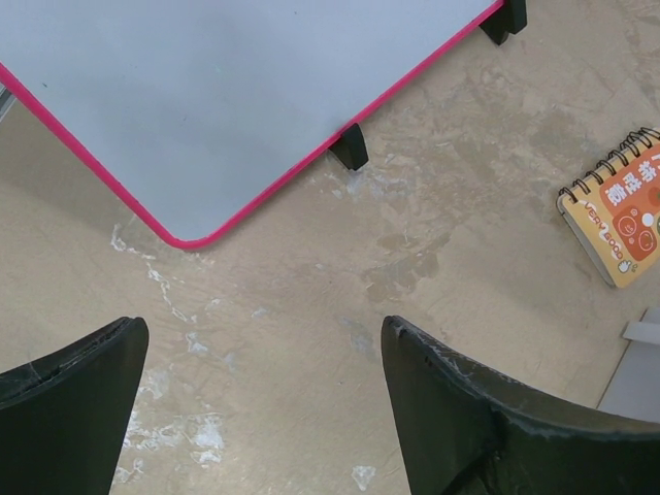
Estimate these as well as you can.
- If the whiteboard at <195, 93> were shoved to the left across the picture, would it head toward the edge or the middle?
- The edge
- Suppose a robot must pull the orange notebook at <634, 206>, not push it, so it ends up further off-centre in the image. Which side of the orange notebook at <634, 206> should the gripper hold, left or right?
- Right
